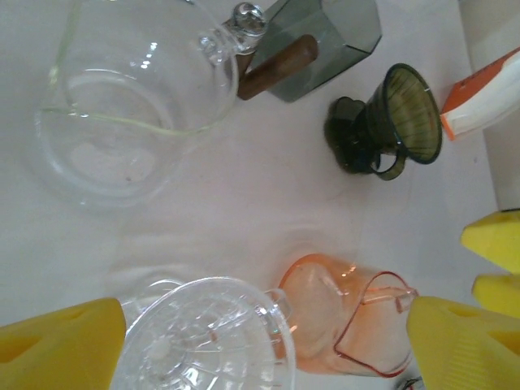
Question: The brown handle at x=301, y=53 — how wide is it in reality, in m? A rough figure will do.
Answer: around 0.02 m

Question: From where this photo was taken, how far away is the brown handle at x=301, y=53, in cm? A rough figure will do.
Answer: around 22 cm

